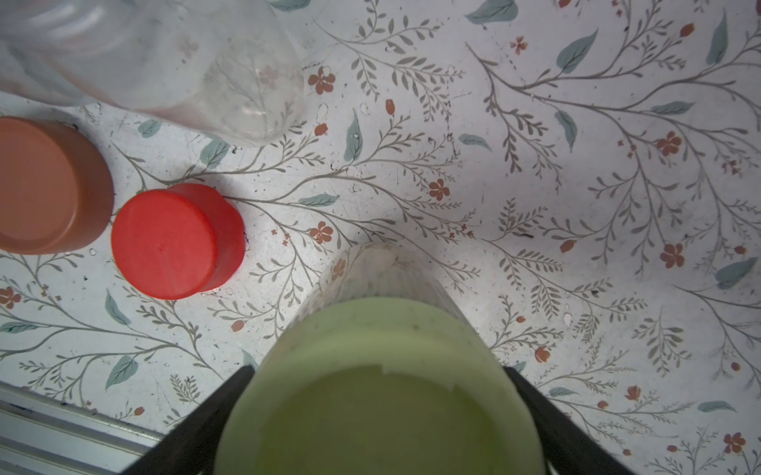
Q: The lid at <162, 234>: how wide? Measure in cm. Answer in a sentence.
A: The width of the lid at <162, 234> is 6.3 cm.
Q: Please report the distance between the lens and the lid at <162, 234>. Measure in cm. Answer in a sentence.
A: Along the camera's viewing axis, the lid at <162, 234> is 16.0 cm out.
